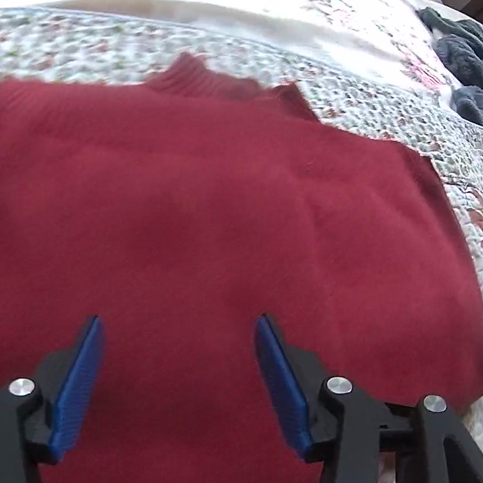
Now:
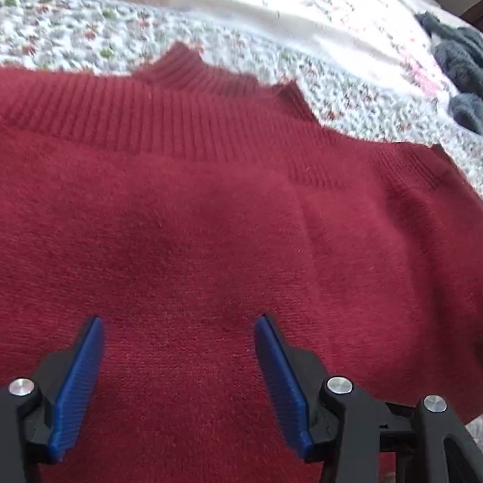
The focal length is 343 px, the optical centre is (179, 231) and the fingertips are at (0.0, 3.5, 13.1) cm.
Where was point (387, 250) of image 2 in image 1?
[389, 237]
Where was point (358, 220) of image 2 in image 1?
[359, 209]
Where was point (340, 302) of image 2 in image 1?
[344, 285]
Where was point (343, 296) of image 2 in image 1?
[346, 279]
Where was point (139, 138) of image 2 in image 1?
[151, 139]
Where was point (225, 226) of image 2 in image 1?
[233, 215]
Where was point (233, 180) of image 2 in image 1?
[239, 175]
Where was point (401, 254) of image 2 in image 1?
[402, 242]
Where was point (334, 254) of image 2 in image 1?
[337, 240]
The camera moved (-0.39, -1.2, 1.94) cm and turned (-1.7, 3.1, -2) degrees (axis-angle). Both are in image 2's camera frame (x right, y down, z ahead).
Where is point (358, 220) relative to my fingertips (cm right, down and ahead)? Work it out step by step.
Match in image 1: (359, 209)
Lens distortion: too large to triangulate
Depth by eye ~ 24.0 cm
Right of the camera ~ 13.9 cm
Down from the camera ~ -0.9 cm
From the fingertips = (right, down, depth) - fingertips = (13.9, -0.9, 24.0) - (0.0, 3.5, 13.1) = (13.9, -4.4, 10.9) cm
If I closed now, would that point be between the fingertips? no
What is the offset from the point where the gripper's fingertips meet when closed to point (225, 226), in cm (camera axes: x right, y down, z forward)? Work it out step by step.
Match in image 1: (233, 215)
Lens distortion: small
Without the rotation = (233, 215) rotated by (1.7, -3.1, 2) degrees = (215, 206)
Disparity in y = 206 - 226 = -20 px
Pixels from centre = 206 - 231 = -25 px
Depth = (focal length * move down - pixels from centre * move ahead) / disparity = (343 * (-1.2) - (-25) * 1.94) / (-20) = (-411.6 - (-48.5)) / (-20) = -363.1 / (-20) = 18.2 cm
Right of the camera = (x - centre x) * depth / focal length = (225 - 179) * 18.2 / 343 = 2.4 cm
Down from the camera = (y - centre y) * depth / focal length = (226 - 231) * 18.2 / 343 = -0.3 cm
From the fingertips = (right, down, depth) - fingertips = (2.4, -0.3, 18.2) - (0.0, 3.5, 13.1) = (2.4, -3.8, 5.1) cm
If I closed now, would that point be between the fingertips? no
